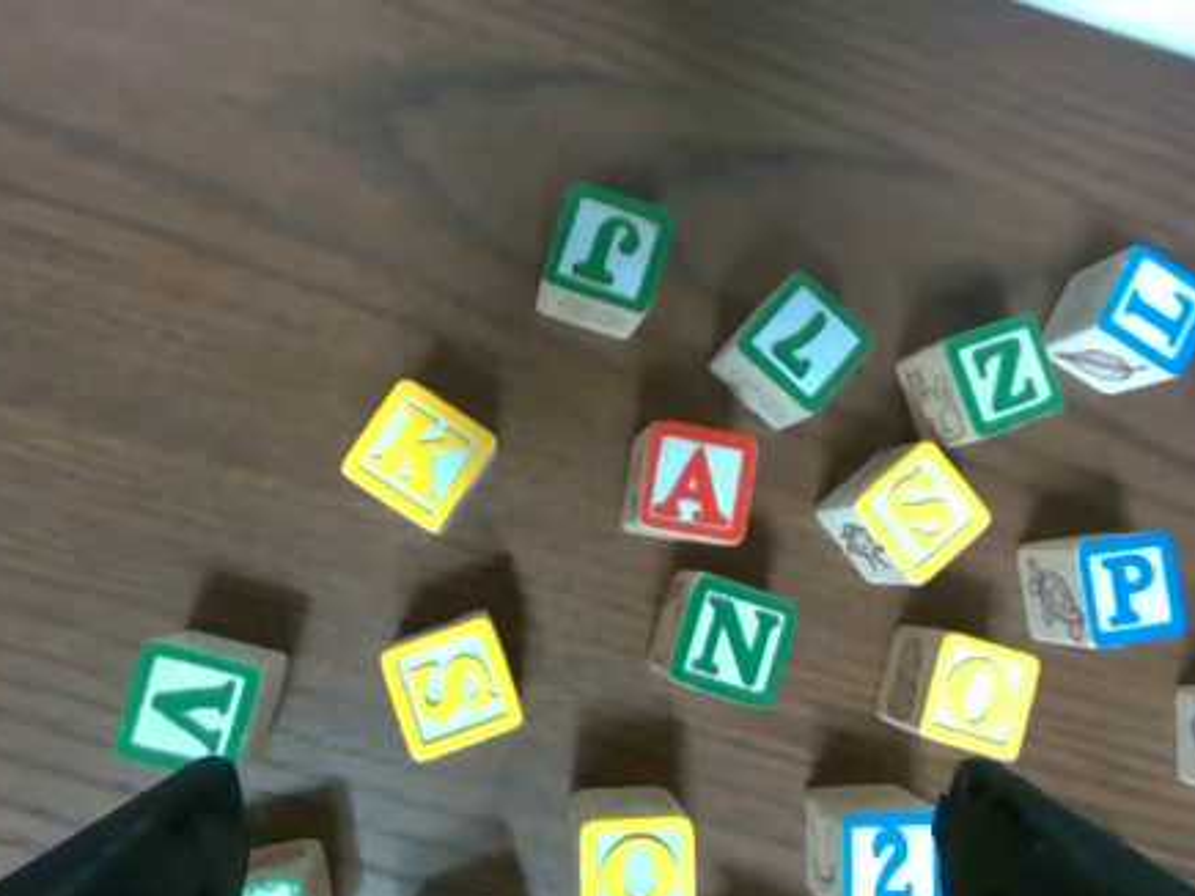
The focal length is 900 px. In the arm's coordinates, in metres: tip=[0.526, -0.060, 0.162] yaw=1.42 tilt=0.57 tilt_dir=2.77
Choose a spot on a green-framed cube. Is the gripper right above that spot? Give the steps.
Green-framed cube: at (795, 347)
Going straight down, the gripper lands at: (507, 680)
Gap right in the picture ≈ 0.077 m
Gap up in the picture ≈ 0.090 m
Picture right, in the arm's axes = (cos(yaw), sin(yaw)) = (cos(1.42), sin(1.42)) = (0.150, 0.989)
Picture up, in the arm's axes = (-sin(yaw), cos(yaw)) = (-0.989, 0.150)
Move = gap right · picture right + gap up · picture up = 0.077 · (0.150, 0.989) + 0.090 · (-0.989, 0.150) = (-0.077, 0.090) m
Goal = tip + move = (0.526, -0.060) + (-0.077, 0.090) = (0.449, 0.030) m
Distance to move = √((-0.077)² + 0.090²) = 0.118 m
Lined up (within 0.02 m)? 0.118 ≥ 0.02, so no
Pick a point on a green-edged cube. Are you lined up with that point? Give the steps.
Green-edged cube: at (723, 636)
Going straight down, the gripper lands at: (507, 680)
Gap right in the picture ≈ 0.057 m
Gap up in the picture ≈ 0.012 m
Picture right, in the arm's axes = (cos(yaw), sin(yaw)) = (cos(1.42), sin(1.42)) = (0.150, 0.989)
Picture up, in the arm's axes = (-sin(yaw), cos(yaw)) = (-0.989, 0.150)
Move = gap right · picture right + gap up · picture up = 0.057 · (0.150, 0.989) + 0.012 · (-0.989, 0.150) = (-0.003, 0.058) m
Goal = tip + move = (0.526, -0.060) + (-0.003, 0.058) = (0.523, -0.002) m
Distance to move = √((-0.003)² + 0.058²) = 0.058 m
Lined up (within 0.02 m)? 0.058 ≥ 0.02, so no
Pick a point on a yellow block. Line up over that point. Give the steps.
Yellow block: at (418, 457)
Going straight down, the gripper lands at: (507, 680)
Gap right in the picture ≈ -0.024 m
Gap up in the picture ≈ 0.057 m
Picture right, in the arm's axes = (cos(yaw), sin(yaw)) = (cos(1.42), sin(1.42)) = (0.150, 0.989)
Picture up, in the arm's axes = (-sin(yaw), cos(yaw)) = (-0.989, 0.150)
Move = gap right · picture right + gap up · picture up = -0.024 · (0.150, 0.989) + 0.057 · (-0.989, 0.150) = (-0.060, -0.015) m
Goal = tip + move = (0.526, -0.060) + (-0.060, -0.015) = (0.466, -0.075) m
Distance to move = √((-0.060)² + (-0.015)²) = 0.062 m
Lined up before moving (within 0.02 m)? 0.062 ≥ 0.02, so no
